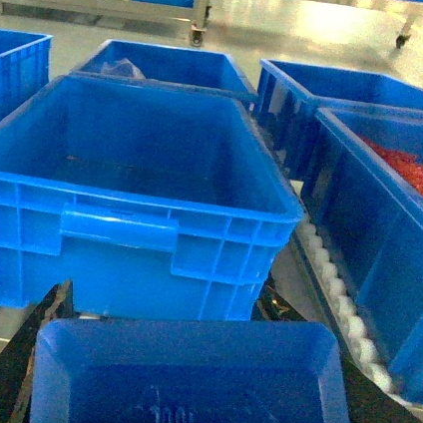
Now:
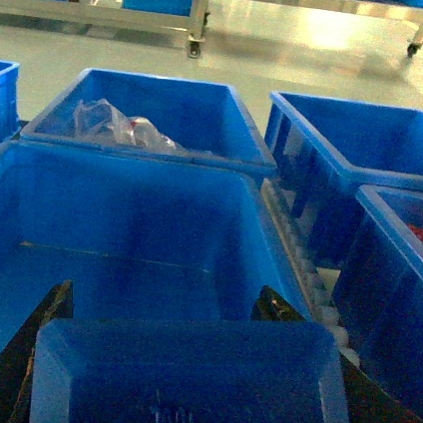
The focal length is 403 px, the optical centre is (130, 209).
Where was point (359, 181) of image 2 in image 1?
[319, 105]
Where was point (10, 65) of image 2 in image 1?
[44, 36]
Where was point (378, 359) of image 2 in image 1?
[325, 219]
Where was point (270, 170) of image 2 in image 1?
[254, 98]
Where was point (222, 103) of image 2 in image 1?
[221, 68]
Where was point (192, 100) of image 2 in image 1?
[195, 66]
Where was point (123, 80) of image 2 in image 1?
[138, 49]
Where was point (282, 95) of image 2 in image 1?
[270, 61]
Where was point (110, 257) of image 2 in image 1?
[133, 167]
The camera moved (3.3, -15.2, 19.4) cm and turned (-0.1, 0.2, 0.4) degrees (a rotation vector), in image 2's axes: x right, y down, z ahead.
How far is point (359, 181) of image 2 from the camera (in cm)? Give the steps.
Match in image 1: (319, 105)
Lens distortion: small
Corrected for the turn = (319, 105) rotated by (0.1, -0.2, -0.4) degrees = (317, 103)
Disparity in y = 103 - 181 = -78 px
Pixels from centre = 103 - 209 = -106 px
Depth = (focal length × move down - pixels from centre × move ahead) / disparity = (403 × (-15.2) - (-106) × 19.4) / (-78) = (-6125.6 - (-2056.4)) / (-78) = -4069.2 / (-78) = 52.2 cm
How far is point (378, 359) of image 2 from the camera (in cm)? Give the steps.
Match in image 1: (325, 219)
Lens distortion: small
Corrected for the turn = (325, 219) rotated by (0.1, -0.2, -0.4) degrees = (323, 217)
Disparity in y = 217 - 359 = -142 px
Pixels from centre = 217 - 209 = 8 px
Depth = (focal length × move down - pixels from centre × move ahead) / disparity = (403 × (-15.2) - 8 × 19.4) / (-142) = (-6125.6 - 155.2) / (-142) = -6280.8 / (-142) = 44.2 cm
